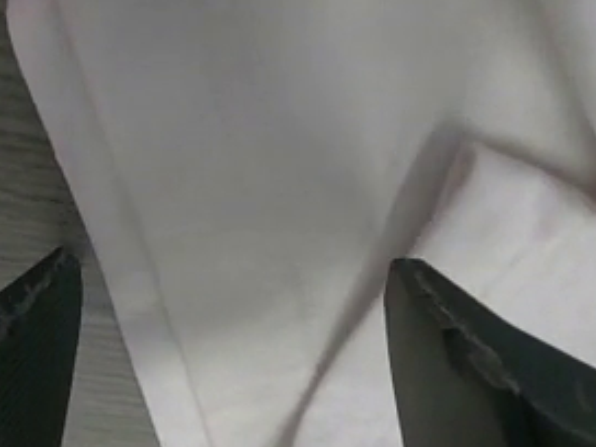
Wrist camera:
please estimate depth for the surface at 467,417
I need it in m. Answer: The surface at 467,417 sits 0.100 meters from the camera.
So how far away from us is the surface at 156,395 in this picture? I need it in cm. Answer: Looking through the camera, the surface at 156,395 is about 17.0 centimeters away.
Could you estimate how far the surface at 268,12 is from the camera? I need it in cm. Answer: In this image, the depth of the surface at 268,12 is roughly 13.6 centimeters.
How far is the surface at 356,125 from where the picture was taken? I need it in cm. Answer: From the lens, the surface at 356,125 is about 15.0 centimeters away.
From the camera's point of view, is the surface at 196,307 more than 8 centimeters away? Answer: yes
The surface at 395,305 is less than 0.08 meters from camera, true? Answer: no
